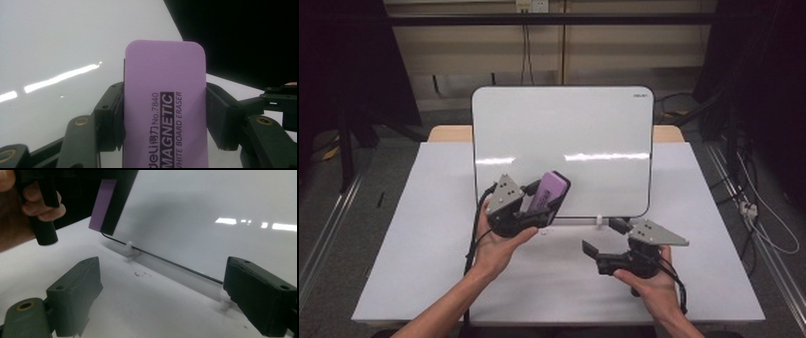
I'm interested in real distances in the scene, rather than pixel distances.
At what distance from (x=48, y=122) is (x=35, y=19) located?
108mm

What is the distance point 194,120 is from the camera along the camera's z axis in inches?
3.25

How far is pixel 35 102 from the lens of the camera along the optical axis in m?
0.140

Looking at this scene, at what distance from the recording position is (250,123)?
5.9 centimetres

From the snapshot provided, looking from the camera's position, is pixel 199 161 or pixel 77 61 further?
pixel 77 61

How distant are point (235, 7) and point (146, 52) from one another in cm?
47.5

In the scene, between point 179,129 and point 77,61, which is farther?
point 77,61

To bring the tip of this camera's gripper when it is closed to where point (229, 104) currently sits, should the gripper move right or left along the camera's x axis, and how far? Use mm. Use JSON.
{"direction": "right", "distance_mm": 25}

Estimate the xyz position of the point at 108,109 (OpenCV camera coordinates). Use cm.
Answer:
(-1.8, 1.1, 6.6)

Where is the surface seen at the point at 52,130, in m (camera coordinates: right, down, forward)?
(-0.091, 0.044, 0.143)

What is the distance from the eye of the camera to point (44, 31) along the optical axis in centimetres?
16.0

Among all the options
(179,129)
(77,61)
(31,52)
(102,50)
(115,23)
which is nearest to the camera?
(179,129)

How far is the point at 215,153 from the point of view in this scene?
24.5 cm

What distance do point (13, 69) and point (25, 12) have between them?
2.47 inches

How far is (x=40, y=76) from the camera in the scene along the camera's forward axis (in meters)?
0.147

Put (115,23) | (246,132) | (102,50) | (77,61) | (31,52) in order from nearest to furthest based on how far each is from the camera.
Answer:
(246,132) < (31,52) < (77,61) < (102,50) < (115,23)

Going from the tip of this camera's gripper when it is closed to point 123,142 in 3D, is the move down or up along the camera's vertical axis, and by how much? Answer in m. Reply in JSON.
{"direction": "down", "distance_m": 0.024}

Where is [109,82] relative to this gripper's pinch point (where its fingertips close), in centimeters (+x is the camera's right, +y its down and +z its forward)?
(-5.9, -1.0, 7.7)

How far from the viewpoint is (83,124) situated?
6.3 centimetres

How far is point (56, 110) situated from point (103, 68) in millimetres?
71

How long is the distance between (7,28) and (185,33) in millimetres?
318

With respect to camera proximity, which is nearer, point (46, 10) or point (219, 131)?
point (219, 131)

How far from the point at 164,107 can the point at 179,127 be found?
0.52 inches

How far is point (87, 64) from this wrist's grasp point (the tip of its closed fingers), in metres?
0.110

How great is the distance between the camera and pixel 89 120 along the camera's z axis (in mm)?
66

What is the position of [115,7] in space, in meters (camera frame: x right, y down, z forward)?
(-0.051, -0.115, 0.229)

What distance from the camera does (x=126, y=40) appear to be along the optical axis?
22.6 cm
